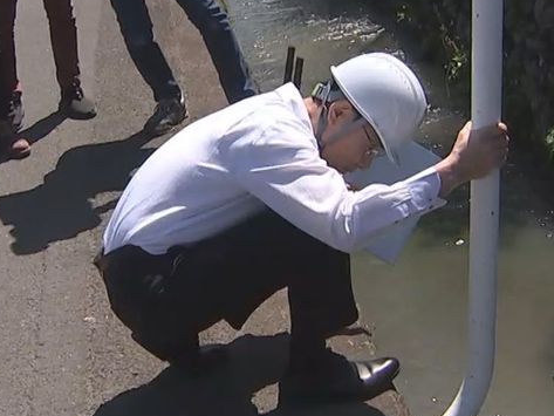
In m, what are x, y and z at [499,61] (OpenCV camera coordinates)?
(0.52, -0.34, 3.14)

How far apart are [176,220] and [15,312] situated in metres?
1.19

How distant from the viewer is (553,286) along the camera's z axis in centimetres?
558

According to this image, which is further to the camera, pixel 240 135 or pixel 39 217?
pixel 39 217

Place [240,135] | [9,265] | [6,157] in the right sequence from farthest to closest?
1. [6,157]
2. [9,265]
3. [240,135]

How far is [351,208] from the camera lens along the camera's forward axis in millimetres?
3219

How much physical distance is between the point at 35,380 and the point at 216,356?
0.55 meters

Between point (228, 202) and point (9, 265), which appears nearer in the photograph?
point (228, 202)

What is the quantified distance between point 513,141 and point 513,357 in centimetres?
226

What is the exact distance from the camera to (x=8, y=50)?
20.3ft

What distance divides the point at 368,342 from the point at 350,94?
1.08 metres

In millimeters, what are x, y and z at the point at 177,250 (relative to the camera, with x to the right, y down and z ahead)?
(-261, 110, 3547)

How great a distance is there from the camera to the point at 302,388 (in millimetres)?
3710

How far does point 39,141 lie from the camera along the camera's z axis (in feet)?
20.5

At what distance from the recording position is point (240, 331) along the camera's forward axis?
4.20 m

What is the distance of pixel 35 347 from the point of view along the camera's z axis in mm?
4243

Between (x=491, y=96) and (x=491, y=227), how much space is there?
1.11 feet

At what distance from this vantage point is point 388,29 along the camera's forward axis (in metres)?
9.96

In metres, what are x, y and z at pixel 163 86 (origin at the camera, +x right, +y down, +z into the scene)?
(-0.51, -0.55, 6.05)

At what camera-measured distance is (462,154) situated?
10.5 ft

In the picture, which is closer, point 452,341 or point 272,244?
point 272,244

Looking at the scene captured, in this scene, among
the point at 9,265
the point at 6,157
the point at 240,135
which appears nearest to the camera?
the point at 240,135

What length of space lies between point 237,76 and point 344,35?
4224 mm
